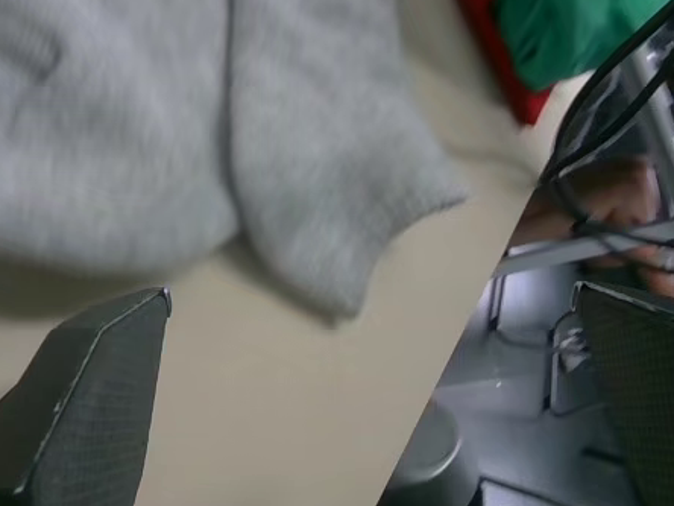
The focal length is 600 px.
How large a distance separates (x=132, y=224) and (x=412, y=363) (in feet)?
0.367

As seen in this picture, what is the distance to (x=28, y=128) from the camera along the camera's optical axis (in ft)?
0.366

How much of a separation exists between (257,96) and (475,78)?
192 millimetres

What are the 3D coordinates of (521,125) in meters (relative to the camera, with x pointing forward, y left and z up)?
(0.358, -0.108, 0.075)

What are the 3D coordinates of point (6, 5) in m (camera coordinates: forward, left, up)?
(0.114, 0.065, 0.049)

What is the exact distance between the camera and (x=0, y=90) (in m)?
0.109

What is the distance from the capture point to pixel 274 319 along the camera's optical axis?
0.157m

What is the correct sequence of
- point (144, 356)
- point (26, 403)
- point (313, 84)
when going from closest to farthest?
1. point (26, 403)
2. point (144, 356)
3. point (313, 84)

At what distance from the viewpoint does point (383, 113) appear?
0.217 metres

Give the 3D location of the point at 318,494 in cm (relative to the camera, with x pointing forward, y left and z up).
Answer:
(15.7, 0.5, -6.4)

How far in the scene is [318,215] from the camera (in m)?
0.175

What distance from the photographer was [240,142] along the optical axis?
0.158 metres

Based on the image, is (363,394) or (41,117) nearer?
(41,117)

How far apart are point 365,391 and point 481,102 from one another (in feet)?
0.654

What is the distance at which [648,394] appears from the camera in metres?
0.082

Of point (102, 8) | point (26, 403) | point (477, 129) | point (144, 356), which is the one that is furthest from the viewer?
point (477, 129)

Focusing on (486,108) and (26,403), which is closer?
(26,403)

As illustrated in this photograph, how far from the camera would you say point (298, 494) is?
151 mm

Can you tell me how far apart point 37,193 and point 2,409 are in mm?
60

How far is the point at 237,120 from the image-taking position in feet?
0.523

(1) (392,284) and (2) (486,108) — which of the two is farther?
(2) (486,108)
